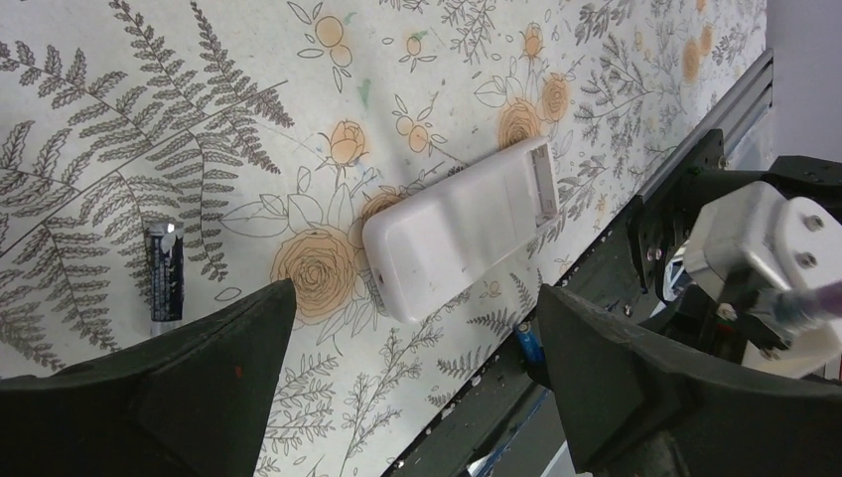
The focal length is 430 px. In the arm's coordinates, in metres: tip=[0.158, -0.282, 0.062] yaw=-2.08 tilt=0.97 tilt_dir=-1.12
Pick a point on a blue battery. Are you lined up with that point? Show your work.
Blue battery: at (533, 360)
Going straight down, the gripper lands at: (341, 273)
Offset right in the picture ≈ 0.136 m
Offset up in the picture ≈ -0.074 m
Picture right, in the arm's axes = (cos(yaw), sin(yaw)) = (cos(-2.08), sin(-2.08)) = (-0.487, -0.873)
Picture up, in the arm's axes = (-sin(yaw), cos(yaw)) = (0.873, -0.487)
Move = offset right * picture right + offset up * picture up = 0.136 * (-0.487, -0.873) + (-0.074) * (0.873, -0.487) = (-0.131, -0.083) m
New position = tip + move = (0.158, -0.282) + (-0.131, -0.083) = (0.027, -0.365) m
Length of the move = sqrt((-0.131)^2 + (-0.083)^2) = 0.155 m
Lined up (within 0.02 m)? 0.155 >= 0.02, so no
